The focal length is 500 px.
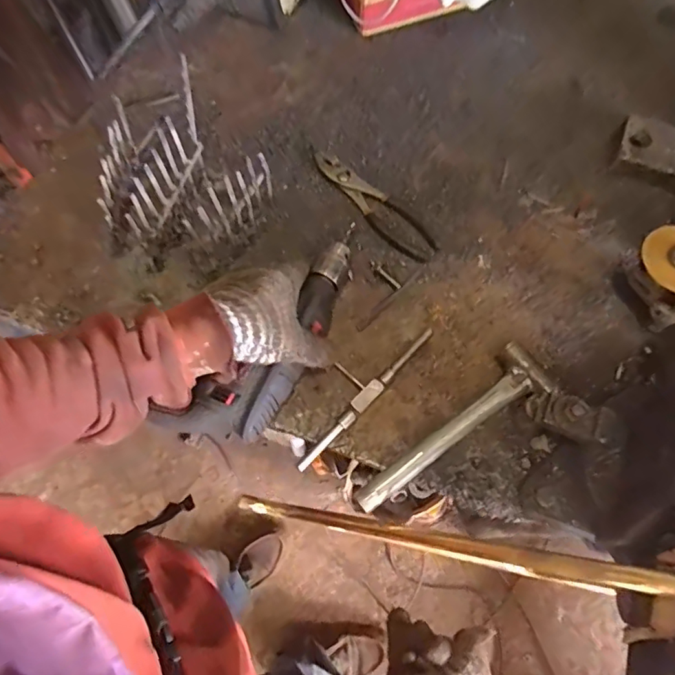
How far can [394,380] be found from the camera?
0.555 m

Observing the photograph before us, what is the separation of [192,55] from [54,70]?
2.467 feet

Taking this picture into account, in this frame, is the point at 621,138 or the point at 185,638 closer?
the point at 185,638

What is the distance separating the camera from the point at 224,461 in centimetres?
134.9

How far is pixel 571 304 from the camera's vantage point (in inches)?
22.94

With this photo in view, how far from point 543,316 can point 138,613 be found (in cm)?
49.9

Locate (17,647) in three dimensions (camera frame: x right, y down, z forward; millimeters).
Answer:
(-147, 142, 229)

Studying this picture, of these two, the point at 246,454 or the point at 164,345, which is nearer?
the point at 164,345

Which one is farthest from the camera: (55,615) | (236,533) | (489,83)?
(236,533)

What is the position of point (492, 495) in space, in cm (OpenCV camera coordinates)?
(14.9, 15.2, 48.2)

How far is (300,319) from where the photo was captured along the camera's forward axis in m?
0.497

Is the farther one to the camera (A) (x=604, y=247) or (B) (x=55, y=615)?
(A) (x=604, y=247)

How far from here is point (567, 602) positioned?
1248 millimetres

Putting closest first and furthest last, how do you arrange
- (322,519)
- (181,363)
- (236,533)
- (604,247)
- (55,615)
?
1. (55,615)
2. (181,363)
3. (322,519)
4. (604,247)
5. (236,533)

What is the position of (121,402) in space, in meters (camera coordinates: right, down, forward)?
(-0.171, 0.051, 0.396)

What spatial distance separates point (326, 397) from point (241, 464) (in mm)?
879

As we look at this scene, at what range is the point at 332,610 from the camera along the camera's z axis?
3.998ft

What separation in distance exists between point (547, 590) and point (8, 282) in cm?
131.4

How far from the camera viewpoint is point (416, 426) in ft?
1.765

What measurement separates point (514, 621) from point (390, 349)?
98.9cm

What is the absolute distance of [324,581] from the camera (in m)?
1.248

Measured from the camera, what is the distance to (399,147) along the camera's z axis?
68.0cm

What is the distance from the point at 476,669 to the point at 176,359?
350mm
